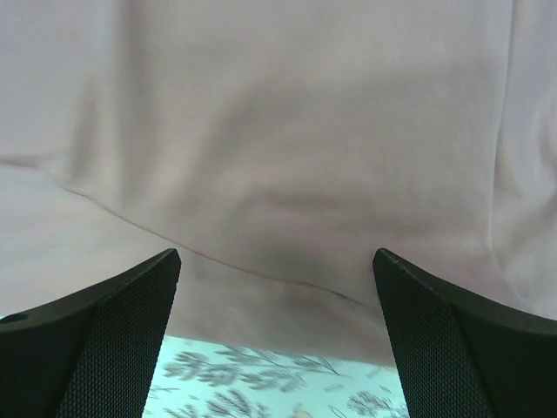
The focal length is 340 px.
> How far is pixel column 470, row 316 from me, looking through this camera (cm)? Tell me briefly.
7.7 cm or so.
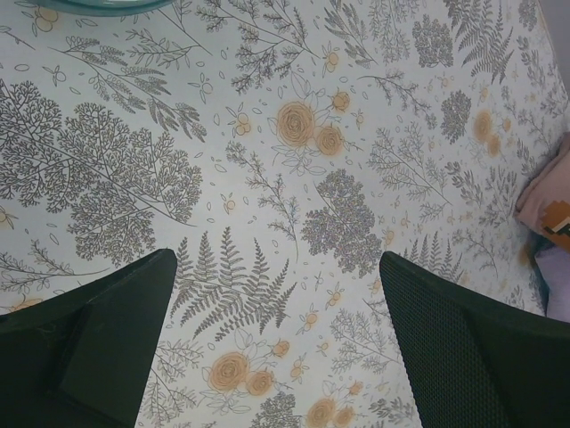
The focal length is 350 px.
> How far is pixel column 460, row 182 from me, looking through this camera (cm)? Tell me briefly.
44.9 cm or so.
